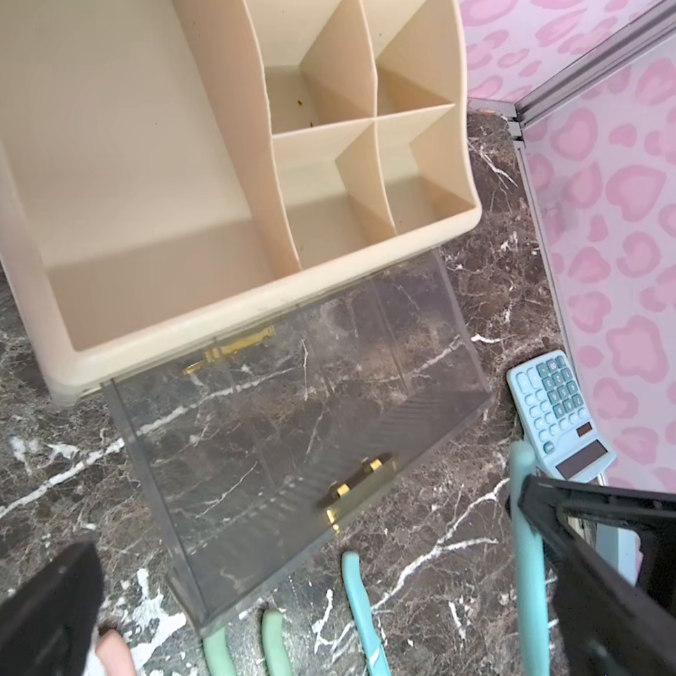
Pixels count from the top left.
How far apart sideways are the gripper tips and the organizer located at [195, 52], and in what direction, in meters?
0.056 meters left
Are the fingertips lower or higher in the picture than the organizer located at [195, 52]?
lower
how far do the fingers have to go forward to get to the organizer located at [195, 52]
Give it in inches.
6.4 inches
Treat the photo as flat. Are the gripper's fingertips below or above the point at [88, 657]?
above
